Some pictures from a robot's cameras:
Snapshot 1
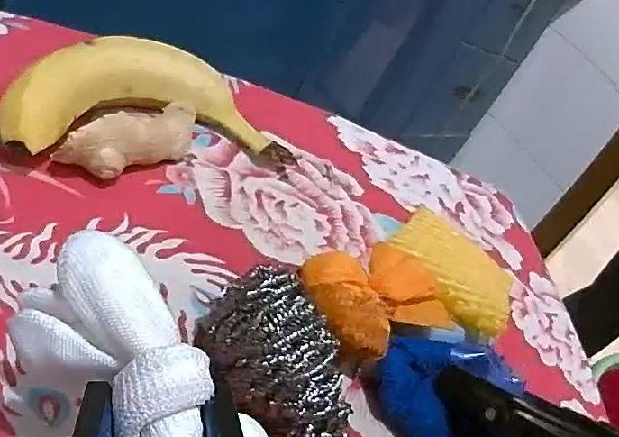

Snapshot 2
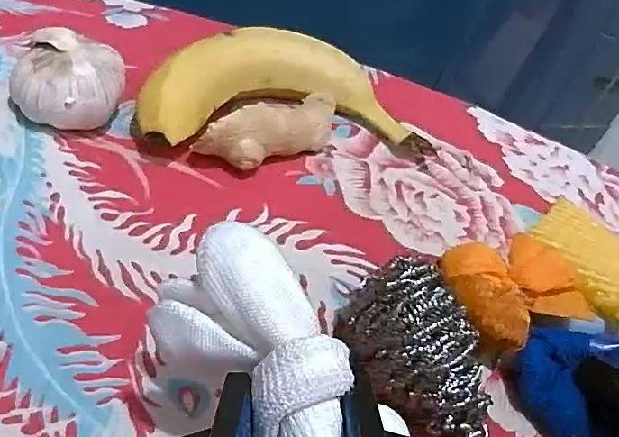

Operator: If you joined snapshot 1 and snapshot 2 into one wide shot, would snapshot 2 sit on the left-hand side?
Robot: yes
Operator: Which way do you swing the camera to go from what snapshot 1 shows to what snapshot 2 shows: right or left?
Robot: left
